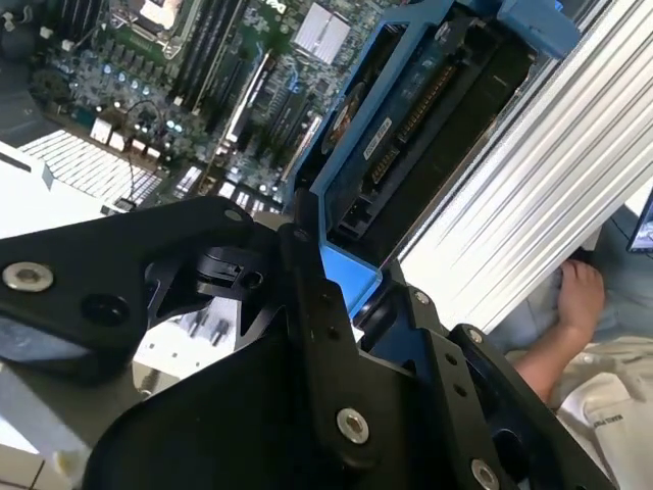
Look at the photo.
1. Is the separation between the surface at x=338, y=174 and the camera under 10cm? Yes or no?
No
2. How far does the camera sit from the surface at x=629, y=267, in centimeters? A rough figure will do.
84cm
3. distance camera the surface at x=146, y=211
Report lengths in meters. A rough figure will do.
0.09m
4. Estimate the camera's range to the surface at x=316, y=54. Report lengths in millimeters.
418mm
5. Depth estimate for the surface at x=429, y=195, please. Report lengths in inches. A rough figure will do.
5in
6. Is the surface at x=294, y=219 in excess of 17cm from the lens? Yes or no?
No
